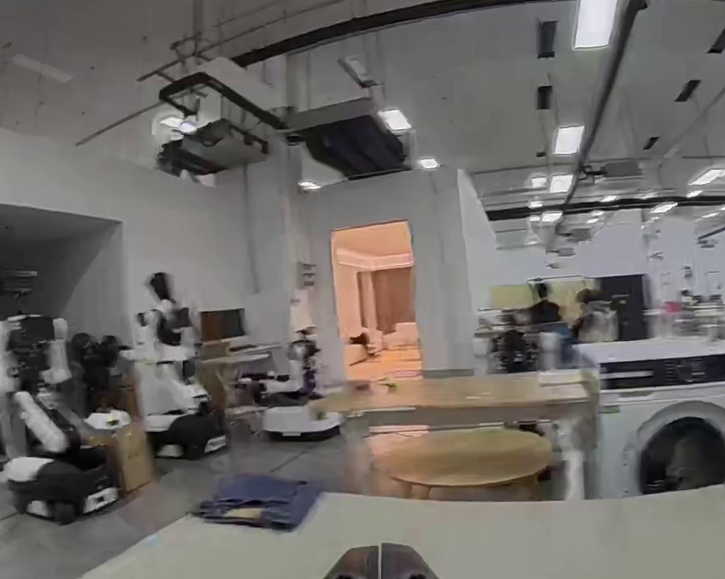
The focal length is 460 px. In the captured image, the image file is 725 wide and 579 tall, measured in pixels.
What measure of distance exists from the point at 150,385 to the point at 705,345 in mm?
4754

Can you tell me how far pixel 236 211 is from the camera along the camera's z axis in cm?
652.0

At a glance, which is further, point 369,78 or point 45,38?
point 369,78

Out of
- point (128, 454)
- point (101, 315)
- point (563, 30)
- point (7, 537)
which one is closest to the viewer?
point (7, 537)

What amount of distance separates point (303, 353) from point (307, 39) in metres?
2.857

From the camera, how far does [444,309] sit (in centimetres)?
633.2

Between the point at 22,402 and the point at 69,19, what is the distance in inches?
204.22

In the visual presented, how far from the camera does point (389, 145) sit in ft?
19.251

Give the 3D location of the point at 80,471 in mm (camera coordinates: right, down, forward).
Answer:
(-1625, 991, 2190)

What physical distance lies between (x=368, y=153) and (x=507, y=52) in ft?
10.633

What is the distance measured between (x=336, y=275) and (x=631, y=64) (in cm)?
635.1

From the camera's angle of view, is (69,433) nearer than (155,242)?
Yes

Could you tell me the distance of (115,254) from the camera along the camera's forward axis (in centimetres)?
466.5

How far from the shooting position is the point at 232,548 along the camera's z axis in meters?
0.813

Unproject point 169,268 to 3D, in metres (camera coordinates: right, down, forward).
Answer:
(-2.297, -0.285, 5.252)

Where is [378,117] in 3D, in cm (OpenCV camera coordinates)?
(18.5, -204.8, 529.3)

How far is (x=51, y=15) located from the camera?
4459mm

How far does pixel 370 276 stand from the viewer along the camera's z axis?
701.7 centimetres

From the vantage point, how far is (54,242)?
16.128 ft

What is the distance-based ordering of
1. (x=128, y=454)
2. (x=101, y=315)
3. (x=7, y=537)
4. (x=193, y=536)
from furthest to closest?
(x=101, y=315), (x=128, y=454), (x=7, y=537), (x=193, y=536)

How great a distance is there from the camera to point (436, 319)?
6.368 meters

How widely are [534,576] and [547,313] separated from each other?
15.542 feet

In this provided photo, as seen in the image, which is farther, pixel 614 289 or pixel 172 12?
pixel 614 289
